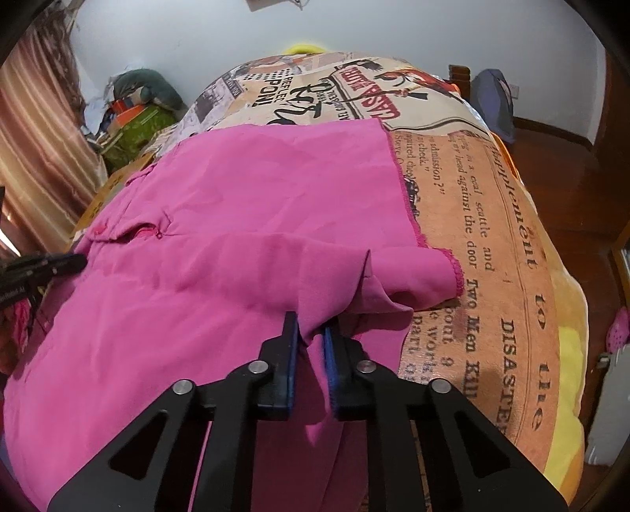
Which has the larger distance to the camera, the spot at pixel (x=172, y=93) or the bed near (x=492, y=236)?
the spot at pixel (x=172, y=93)
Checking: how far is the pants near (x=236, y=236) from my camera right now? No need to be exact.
5 in
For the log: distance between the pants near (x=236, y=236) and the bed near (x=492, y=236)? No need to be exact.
6 in
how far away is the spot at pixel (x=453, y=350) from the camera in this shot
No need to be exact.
4 in
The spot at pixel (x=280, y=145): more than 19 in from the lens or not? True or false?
false
